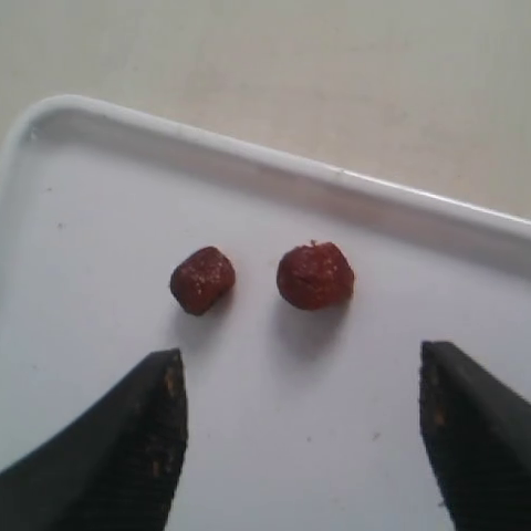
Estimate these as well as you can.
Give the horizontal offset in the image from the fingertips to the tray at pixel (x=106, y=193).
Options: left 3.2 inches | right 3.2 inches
left 3.2 inches

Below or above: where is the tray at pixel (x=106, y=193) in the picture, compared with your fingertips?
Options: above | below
above

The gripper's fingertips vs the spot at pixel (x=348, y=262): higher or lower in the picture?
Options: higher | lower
lower

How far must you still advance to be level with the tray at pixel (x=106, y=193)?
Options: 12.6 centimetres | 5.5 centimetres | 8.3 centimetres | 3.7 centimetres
12.6 centimetres

